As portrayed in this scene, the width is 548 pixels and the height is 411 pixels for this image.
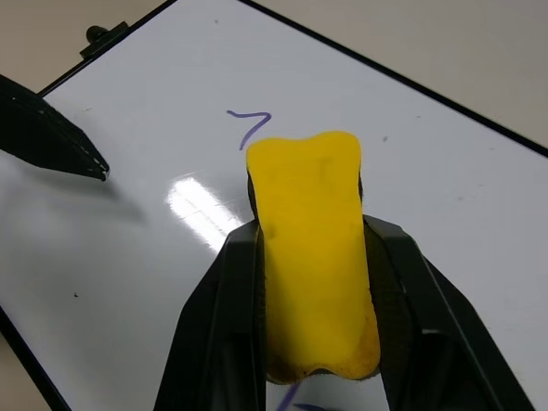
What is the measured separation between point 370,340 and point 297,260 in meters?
0.03

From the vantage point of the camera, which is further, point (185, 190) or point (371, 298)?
point (185, 190)

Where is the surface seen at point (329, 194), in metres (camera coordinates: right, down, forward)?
(0.015, -0.003, 0.099)

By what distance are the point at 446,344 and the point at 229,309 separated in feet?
0.12

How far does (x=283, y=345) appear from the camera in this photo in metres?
0.09

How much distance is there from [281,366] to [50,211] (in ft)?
0.42

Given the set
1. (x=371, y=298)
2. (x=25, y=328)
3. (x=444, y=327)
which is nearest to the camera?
(x=444, y=327)

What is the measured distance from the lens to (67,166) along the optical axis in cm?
14.3

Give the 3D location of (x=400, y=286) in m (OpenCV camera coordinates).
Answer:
(0.024, 0.015, 0.069)

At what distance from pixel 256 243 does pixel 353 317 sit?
29 millimetres

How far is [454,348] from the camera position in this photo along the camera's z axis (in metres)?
0.06

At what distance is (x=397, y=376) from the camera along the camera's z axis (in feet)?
0.23

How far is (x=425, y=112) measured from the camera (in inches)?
6.17

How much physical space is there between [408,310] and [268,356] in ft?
0.12

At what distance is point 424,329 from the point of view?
6.2 centimetres

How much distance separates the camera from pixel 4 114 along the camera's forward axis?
0.13 metres

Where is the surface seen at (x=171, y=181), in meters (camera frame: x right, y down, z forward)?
(-0.045, -0.011, 0.161)

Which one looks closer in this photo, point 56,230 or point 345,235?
point 345,235

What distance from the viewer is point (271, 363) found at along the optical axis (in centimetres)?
8.6

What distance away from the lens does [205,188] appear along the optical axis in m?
0.16

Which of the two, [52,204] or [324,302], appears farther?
[52,204]

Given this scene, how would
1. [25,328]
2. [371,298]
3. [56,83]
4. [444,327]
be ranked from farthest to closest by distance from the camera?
[56,83] > [25,328] > [371,298] > [444,327]

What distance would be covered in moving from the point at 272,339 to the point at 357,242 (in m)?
0.03
